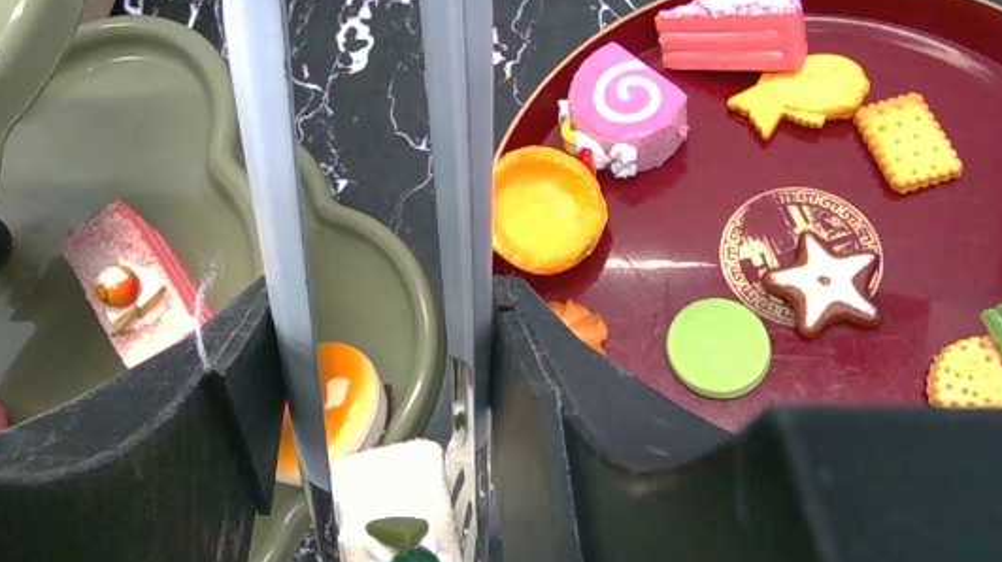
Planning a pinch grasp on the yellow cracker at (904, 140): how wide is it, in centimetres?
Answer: 3.2 cm
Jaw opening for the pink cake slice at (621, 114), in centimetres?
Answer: 6.1 cm
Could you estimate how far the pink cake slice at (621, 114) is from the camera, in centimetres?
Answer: 40.0 cm
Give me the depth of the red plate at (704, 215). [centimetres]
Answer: 40.1 cm
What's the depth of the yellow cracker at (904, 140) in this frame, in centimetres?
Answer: 38.1 cm
